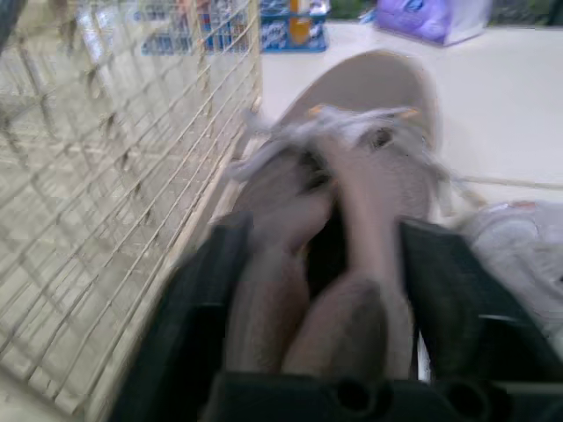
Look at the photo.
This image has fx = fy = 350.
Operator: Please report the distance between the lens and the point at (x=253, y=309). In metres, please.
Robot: Measured from the camera, the point at (x=253, y=309) is 0.065 metres away.
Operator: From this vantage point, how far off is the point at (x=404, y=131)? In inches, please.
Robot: The point at (x=404, y=131) appears at a camera distance of 5.2 inches.
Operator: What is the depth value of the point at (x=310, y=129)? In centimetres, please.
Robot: Along the camera's viewing axis, the point at (x=310, y=129) is 13.0 centimetres out.
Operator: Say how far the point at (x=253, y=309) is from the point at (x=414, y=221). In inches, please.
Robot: The distance from the point at (x=253, y=309) to the point at (x=414, y=221) is 1.8 inches.
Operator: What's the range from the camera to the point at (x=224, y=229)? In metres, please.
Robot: Measured from the camera, the point at (x=224, y=229) is 0.083 metres away.
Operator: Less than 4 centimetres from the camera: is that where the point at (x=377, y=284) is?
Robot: no
